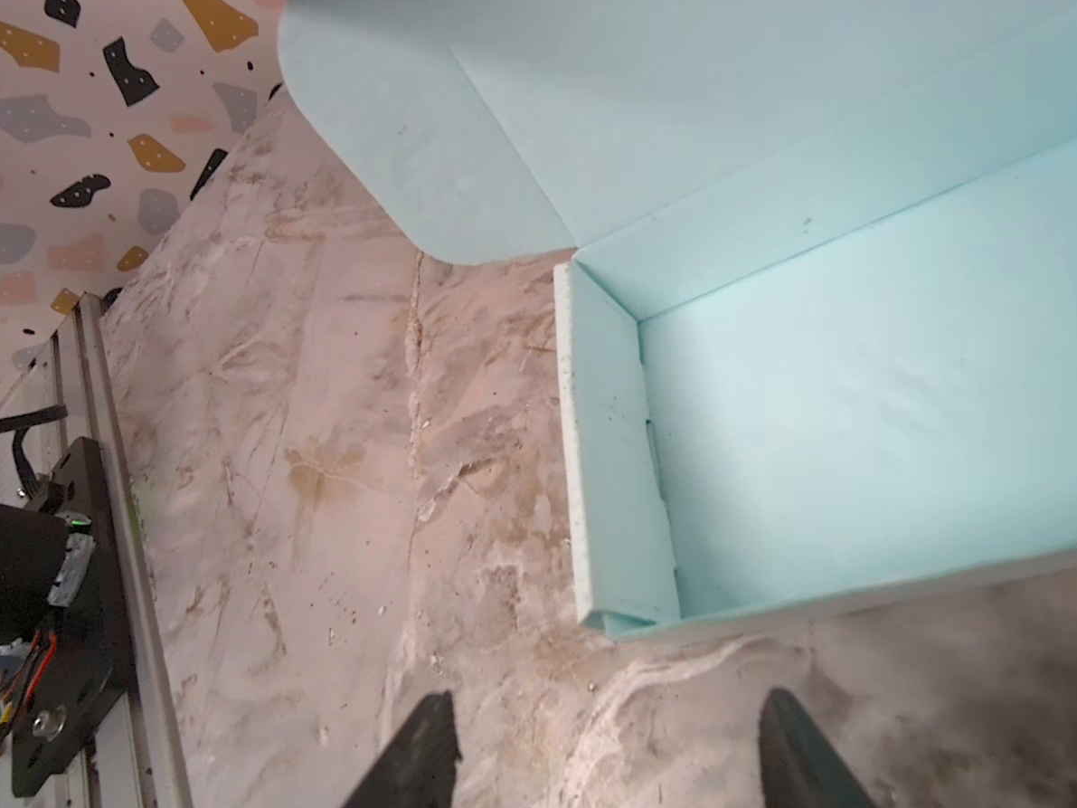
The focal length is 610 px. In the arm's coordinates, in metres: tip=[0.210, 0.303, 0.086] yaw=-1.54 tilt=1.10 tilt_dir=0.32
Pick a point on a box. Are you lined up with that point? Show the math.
Box: pixel (1003, 297)
Where the gripper would land if lowered vertically: (746, 743)
Error right in the image: about 0.083 m
Error up in the image: about 0.091 m
Image right, in the arm's axes = (cos(yaw), sin(yaw)) = (cos(-1.54), sin(-1.54)) = (0.031, -1.000)
Image up, in the arm's axes = (-sin(yaw), cos(yaw)) = (1.000, 0.031)
Move = error right * image right + error up * image up = 0.083 * (0.031, -1.000) + 0.091 * (1.000, 0.031) = (0.094, -0.080) m
Goal = tip + move = (0.210, 0.303) + (0.094, -0.080) = (0.304, 0.223) m
Length of the move = sqrt(0.094^2 + (-0.080)^2) = 0.123 m
Lined up (within 0.02 m)? 0.123 >= 0.02, so no
